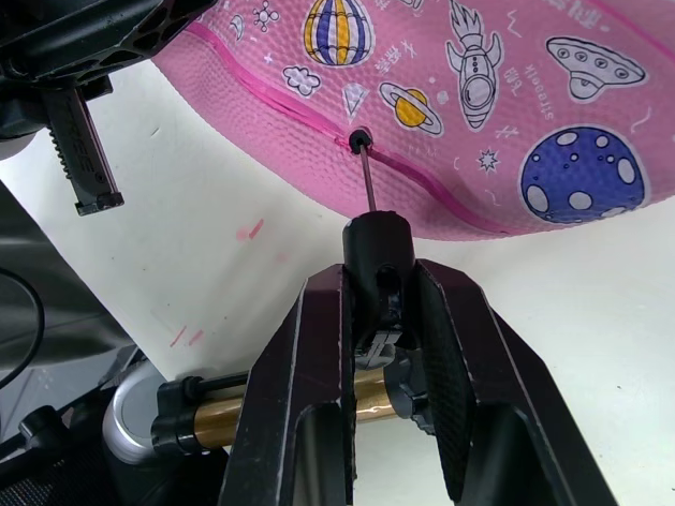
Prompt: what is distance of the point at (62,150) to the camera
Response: That's 12.1 cm.

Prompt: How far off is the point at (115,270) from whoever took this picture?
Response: That's 30.7 cm.

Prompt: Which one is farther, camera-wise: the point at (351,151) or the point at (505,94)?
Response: The point at (351,151) is the more distant one.

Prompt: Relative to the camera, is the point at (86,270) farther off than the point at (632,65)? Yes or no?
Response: yes

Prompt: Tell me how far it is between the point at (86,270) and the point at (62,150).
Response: About 22.7 cm apart.

